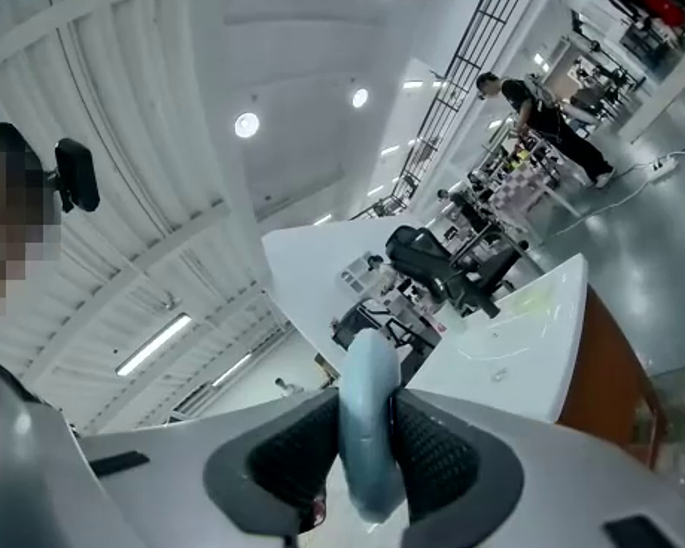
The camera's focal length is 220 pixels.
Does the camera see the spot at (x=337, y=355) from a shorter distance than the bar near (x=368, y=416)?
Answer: No
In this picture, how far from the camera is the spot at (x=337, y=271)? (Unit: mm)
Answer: Roughly 4359mm
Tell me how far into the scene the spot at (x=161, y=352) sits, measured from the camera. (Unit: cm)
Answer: Roughly 310.3cm
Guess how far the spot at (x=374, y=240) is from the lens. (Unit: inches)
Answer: Roughly 201.7in
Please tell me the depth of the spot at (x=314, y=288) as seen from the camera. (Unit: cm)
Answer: Roughly 397.3cm
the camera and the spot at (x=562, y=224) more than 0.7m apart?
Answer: Yes
